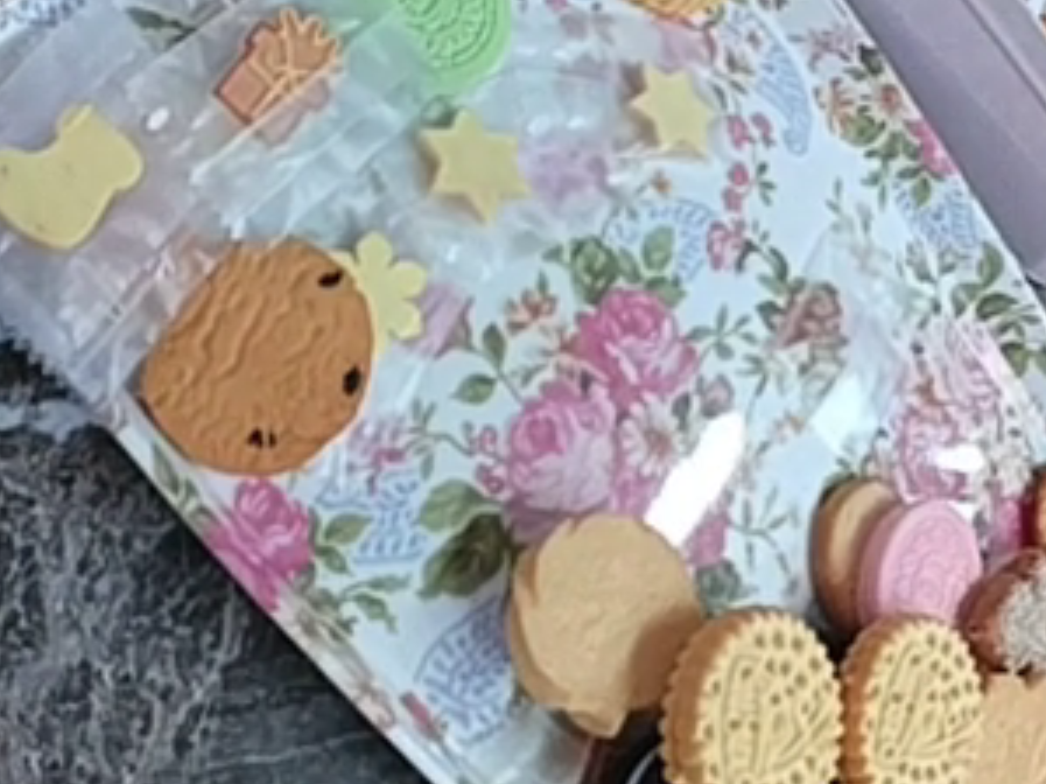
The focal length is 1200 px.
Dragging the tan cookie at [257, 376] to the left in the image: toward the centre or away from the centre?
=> away from the centre
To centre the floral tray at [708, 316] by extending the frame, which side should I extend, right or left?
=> right
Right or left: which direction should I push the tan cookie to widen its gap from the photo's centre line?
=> left
